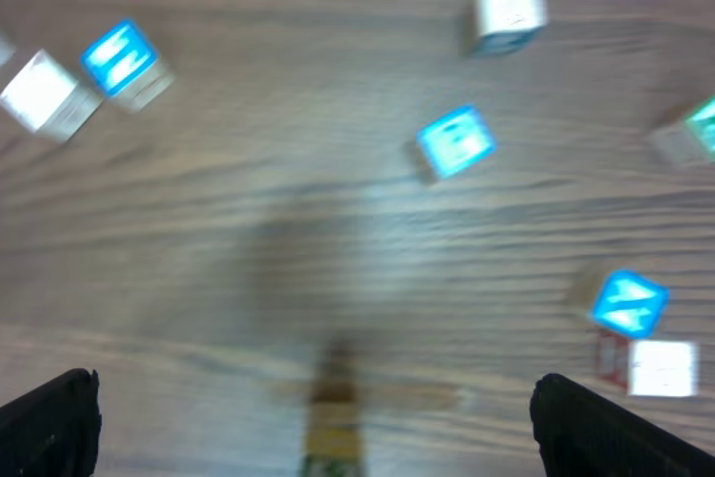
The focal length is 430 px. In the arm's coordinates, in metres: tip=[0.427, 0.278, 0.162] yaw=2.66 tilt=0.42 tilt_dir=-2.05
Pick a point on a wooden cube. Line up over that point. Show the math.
Wooden cube: pixel (703, 138)
Going straight down, the gripper lands at: (328, 292)
Gap right in the image ~ 0.201 m
Gap up in the image ~ 0.088 m
Image right, in the arm's axes = (cos(yaw), sin(yaw)) = (cos(2.66), sin(2.66)) = (-0.886, 0.463)
Image up, in the arm's axes = (-sin(yaw), cos(yaw)) = (-0.463, -0.886)
Move = gap right * image right + gap up * image up = 0.201 * (-0.886, 0.463) + 0.088 * (-0.463, -0.886) = (-0.219, 0.015) m
Goal = tip + move = (0.427, 0.278) + (-0.219, 0.015) = (0.208, 0.293) m
Length of the move = sqrt((-0.219)**2 + 0.015**2) = 0.220 m
Already lined up (within 0.02 m)? 0.220 >= 0.02, so no
